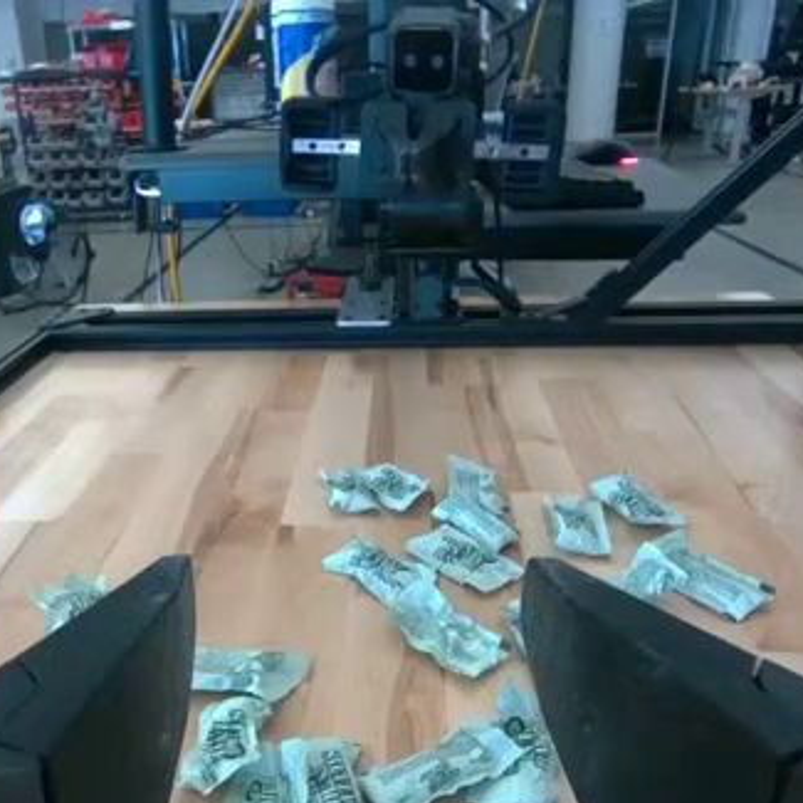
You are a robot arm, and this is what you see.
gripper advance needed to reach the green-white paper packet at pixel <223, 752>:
111 mm
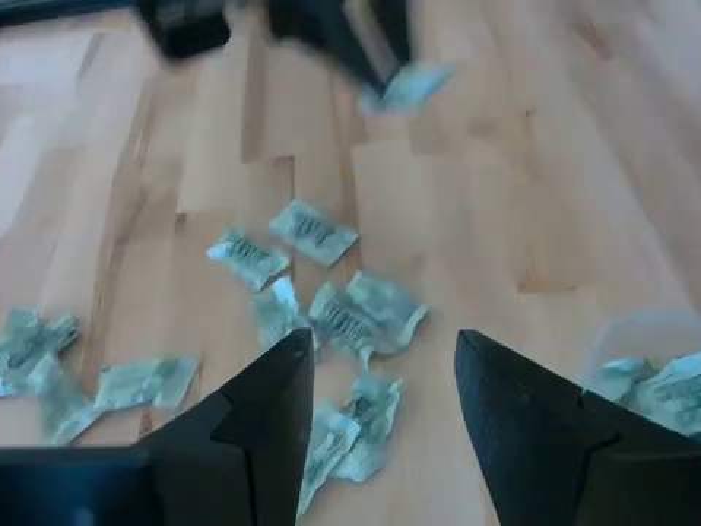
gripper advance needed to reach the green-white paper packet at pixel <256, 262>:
188 mm
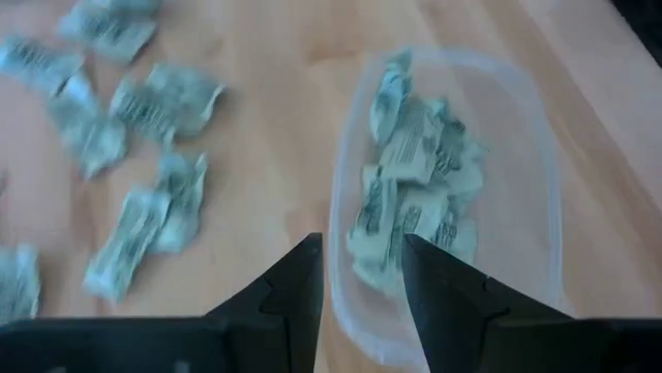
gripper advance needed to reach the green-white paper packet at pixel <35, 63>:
120 mm
